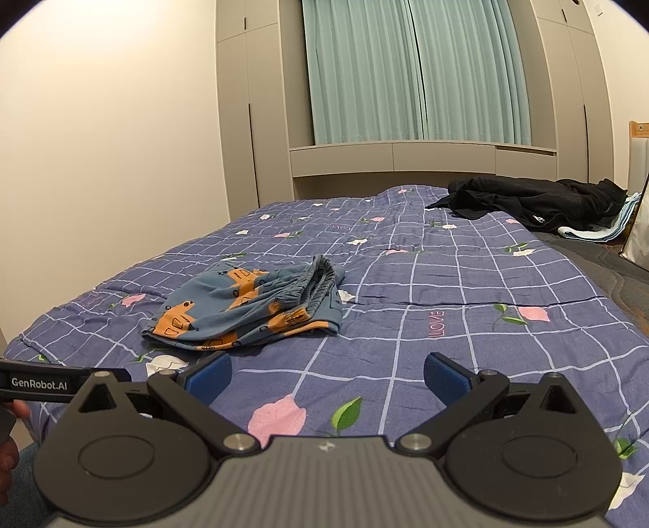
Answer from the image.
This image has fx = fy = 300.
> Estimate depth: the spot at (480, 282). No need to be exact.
38 cm
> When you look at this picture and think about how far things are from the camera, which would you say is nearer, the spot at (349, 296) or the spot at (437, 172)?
the spot at (349, 296)
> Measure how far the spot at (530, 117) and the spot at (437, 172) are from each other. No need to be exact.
106 cm
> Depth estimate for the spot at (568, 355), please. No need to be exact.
20 cm
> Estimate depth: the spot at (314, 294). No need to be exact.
33 cm
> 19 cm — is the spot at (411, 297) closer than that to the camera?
nope
